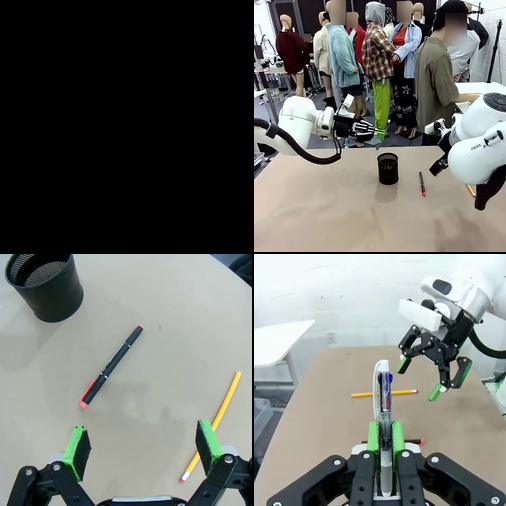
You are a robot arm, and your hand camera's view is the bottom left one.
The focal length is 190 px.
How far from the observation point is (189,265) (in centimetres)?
27.8

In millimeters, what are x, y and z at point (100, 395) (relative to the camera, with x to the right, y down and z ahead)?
(-33, 21, 245)

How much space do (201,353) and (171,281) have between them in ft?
0.41

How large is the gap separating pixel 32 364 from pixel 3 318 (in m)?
0.10

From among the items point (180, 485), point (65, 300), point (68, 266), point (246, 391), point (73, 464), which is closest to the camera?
point (73, 464)

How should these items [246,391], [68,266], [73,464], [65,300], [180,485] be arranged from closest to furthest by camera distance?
[73,464], [68,266], [65,300], [180,485], [246,391]

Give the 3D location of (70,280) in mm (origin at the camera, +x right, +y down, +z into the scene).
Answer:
(-64, -113, 191)

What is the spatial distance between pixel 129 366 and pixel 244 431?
0.21 m

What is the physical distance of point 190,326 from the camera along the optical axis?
0.868ft

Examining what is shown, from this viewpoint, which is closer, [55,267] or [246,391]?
[55,267]

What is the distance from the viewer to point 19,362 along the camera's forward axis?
24.2 centimetres

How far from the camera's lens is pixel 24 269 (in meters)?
0.19

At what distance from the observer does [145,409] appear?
0.25m

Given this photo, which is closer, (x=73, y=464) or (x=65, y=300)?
(x=73, y=464)

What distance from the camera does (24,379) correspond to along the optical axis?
24.0 centimetres

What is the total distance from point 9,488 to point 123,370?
25.3cm

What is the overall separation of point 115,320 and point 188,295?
0.12 metres

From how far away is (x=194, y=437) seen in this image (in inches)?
9.70

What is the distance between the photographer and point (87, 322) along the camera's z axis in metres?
0.26

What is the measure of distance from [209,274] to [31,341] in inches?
12.18

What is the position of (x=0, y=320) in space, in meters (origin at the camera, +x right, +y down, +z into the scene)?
(-0.198, -0.093, 0.246)

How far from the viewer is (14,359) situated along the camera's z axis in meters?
0.24

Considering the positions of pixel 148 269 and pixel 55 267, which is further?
pixel 148 269
